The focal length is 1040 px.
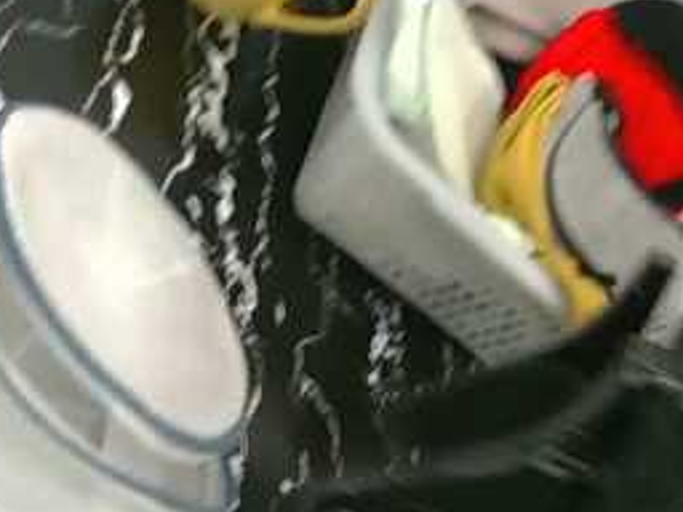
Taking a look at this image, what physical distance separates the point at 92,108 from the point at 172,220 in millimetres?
71

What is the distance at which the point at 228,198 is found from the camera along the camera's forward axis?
1.821ft

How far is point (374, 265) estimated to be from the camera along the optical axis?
586mm

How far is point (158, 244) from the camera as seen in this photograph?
486 millimetres

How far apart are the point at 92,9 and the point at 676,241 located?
0.36 m

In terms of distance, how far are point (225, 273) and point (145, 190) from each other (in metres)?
0.07

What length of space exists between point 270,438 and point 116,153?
153 millimetres

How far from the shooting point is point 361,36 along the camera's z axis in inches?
20.21

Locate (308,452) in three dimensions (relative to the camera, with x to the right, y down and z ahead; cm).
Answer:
(-1.7, 9.8, 51.4)

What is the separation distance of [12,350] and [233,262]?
170 millimetres

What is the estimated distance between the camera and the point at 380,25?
522 mm

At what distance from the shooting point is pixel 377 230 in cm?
55.7

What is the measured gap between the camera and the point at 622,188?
2.060 feet

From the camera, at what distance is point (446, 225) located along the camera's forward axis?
0.51 meters

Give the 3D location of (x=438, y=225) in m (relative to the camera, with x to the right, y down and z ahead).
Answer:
(0.047, -0.014, 0.517)

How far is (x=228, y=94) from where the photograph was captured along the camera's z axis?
591 mm

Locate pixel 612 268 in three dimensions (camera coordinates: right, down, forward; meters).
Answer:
(0.148, 0.008, 0.580)

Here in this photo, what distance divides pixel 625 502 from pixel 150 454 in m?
0.19
